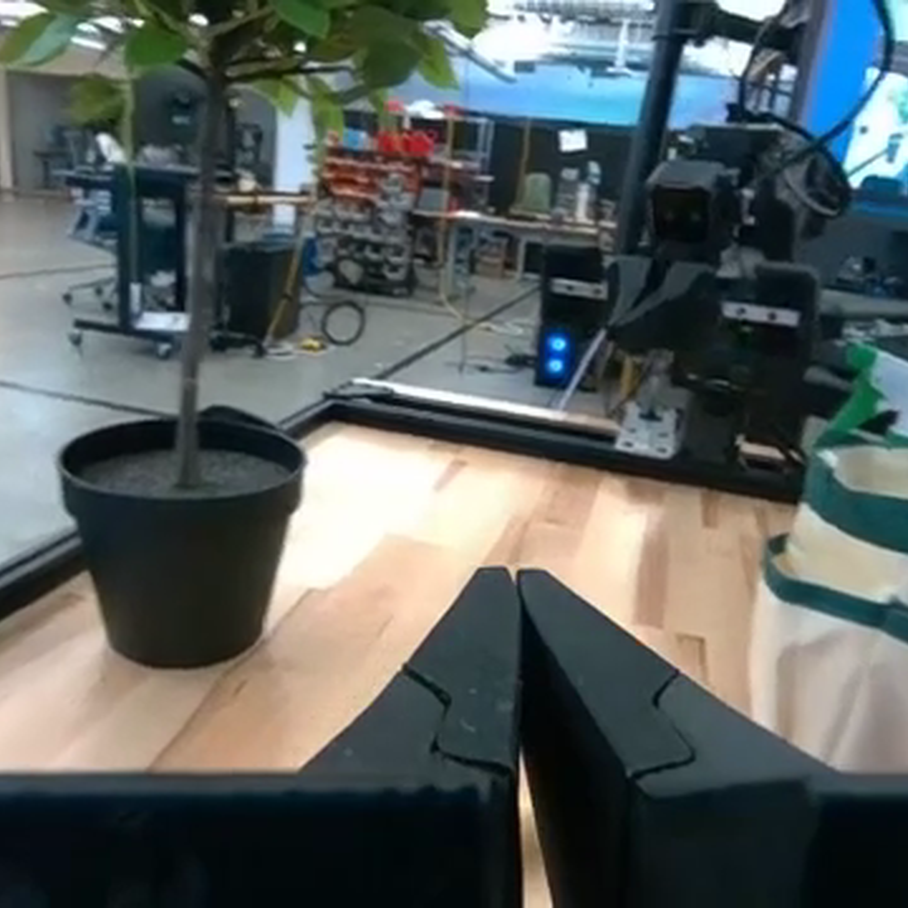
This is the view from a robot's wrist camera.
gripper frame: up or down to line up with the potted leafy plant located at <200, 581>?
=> Down.
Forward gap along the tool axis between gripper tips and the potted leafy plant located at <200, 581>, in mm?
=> 257 millimeters.
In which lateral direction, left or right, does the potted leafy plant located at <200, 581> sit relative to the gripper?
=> Left.
